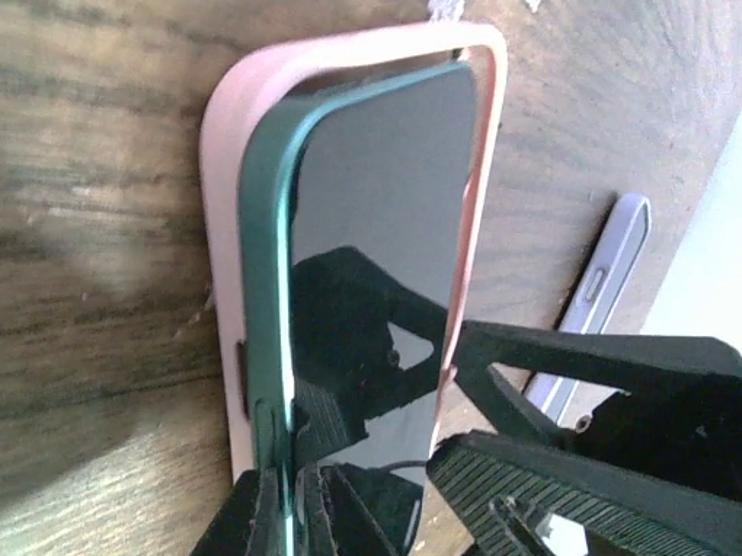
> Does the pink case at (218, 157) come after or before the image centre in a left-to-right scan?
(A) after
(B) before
(B)
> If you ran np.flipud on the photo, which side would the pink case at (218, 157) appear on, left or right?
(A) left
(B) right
(A)
